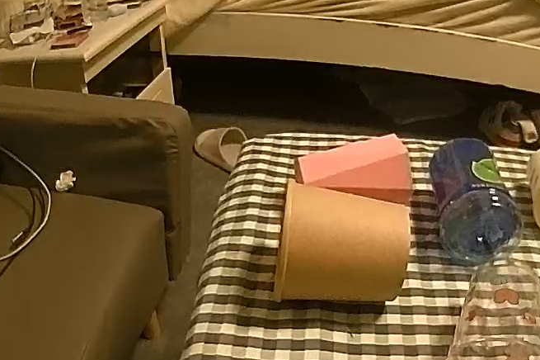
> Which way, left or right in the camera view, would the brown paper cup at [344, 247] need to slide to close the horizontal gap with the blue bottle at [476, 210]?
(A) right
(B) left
(A) right
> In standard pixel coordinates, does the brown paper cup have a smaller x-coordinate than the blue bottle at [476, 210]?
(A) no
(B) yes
(B) yes
